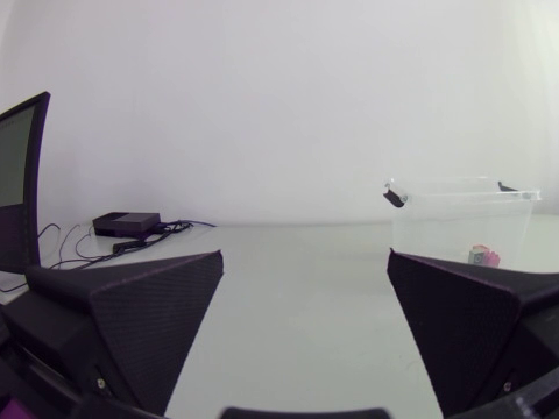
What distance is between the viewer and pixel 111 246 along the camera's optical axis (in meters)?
0.68

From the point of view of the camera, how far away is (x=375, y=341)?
304mm

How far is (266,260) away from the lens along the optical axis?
1.939ft

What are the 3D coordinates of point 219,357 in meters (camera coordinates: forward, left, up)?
(0.298, 0.081, -0.192)

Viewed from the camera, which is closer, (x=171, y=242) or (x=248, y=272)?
(x=248, y=272)

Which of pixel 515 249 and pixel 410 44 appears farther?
pixel 410 44

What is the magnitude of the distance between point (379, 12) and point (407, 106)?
32.1 centimetres

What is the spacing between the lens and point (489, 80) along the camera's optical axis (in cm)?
60.0

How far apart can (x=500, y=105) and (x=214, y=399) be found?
1.07 metres

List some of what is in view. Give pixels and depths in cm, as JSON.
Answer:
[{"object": "black box", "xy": [127, 221], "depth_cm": 73.2}, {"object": "container", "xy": [468, 215], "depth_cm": 33.1}]

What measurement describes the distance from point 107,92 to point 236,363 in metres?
1.00

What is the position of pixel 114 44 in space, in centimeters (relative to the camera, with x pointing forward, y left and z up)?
(72.7, 66.2, 61.1)

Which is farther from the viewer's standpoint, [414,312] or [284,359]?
[284,359]

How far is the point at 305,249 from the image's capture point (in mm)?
632

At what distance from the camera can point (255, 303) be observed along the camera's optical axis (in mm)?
424

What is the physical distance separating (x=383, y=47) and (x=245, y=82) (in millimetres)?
436

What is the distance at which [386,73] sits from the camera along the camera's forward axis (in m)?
0.66

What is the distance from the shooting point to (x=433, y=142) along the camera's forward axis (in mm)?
695
